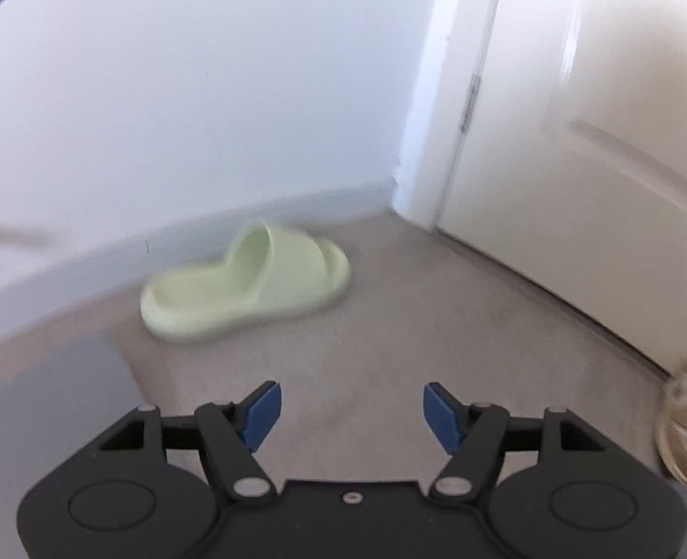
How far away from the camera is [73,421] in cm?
18.6

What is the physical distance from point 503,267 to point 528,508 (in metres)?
0.57

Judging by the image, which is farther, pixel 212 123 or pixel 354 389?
pixel 212 123

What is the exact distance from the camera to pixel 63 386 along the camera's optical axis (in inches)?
8.16

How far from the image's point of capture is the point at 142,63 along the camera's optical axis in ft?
0.86

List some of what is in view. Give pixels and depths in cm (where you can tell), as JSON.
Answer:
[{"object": "white baseboard", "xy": [265, 209], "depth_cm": 47.4}, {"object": "bare grey floor", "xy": [394, 334], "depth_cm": 36.8}, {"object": "pale green slipper", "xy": [246, 287]}, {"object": "white door", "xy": [579, 167], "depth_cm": 42.0}]

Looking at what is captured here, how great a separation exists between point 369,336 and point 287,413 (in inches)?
5.17

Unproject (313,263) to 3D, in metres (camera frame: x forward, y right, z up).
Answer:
(0.375, -0.033, 0.018)

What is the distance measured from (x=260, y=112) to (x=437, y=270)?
0.34 metres

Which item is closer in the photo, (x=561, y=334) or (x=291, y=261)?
(x=291, y=261)

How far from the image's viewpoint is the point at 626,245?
0.40 meters

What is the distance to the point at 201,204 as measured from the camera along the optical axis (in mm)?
403

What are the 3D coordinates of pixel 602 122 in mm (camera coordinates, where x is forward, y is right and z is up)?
(369, 384, 245)

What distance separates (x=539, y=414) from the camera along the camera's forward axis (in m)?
0.29

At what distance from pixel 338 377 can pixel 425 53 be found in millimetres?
581

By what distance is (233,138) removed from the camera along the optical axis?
0.39 metres

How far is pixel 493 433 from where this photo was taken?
7.5cm

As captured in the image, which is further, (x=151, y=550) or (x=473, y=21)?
(x=473, y=21)
